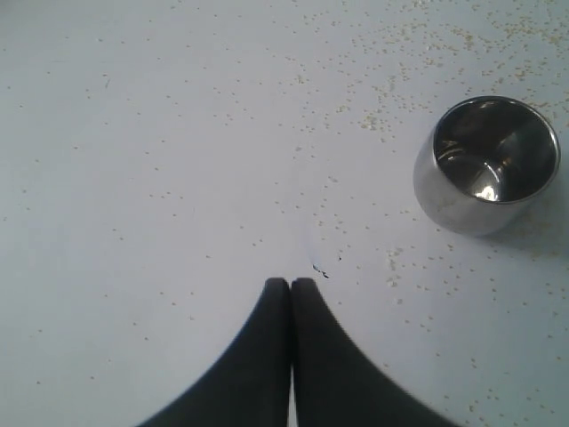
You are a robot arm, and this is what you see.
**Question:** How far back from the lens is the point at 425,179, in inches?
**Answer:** Approximately 10.6 inches

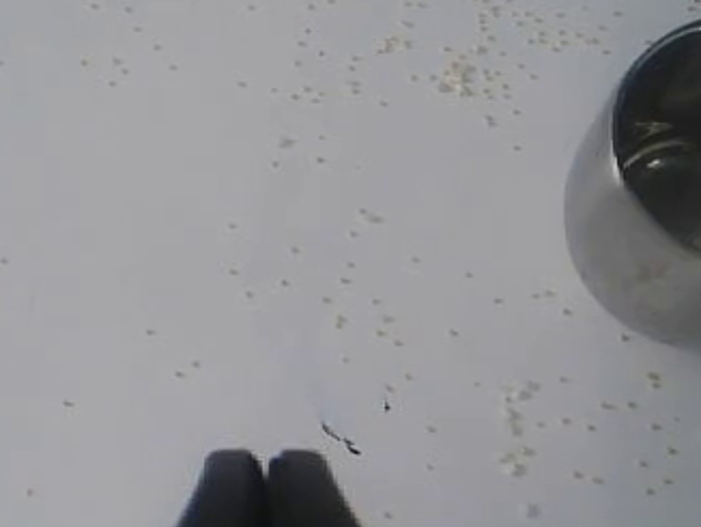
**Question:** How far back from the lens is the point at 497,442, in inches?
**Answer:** Approximately 12.2 inches

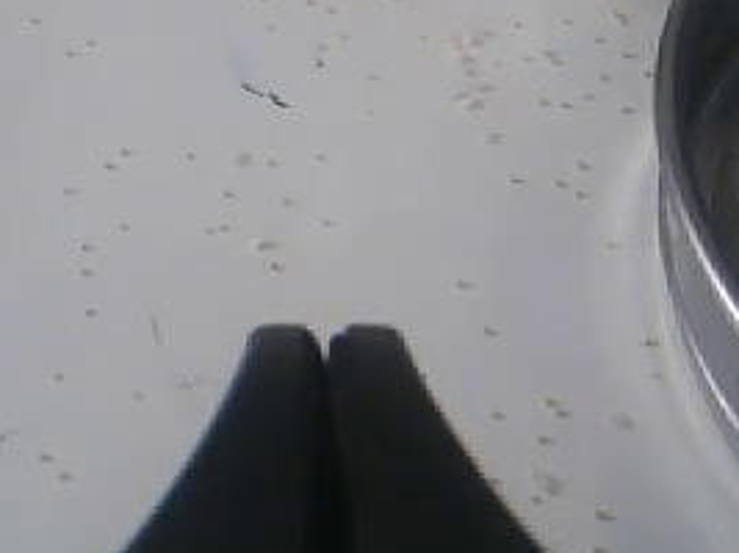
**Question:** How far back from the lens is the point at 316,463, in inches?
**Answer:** Approximately 3.7 inches

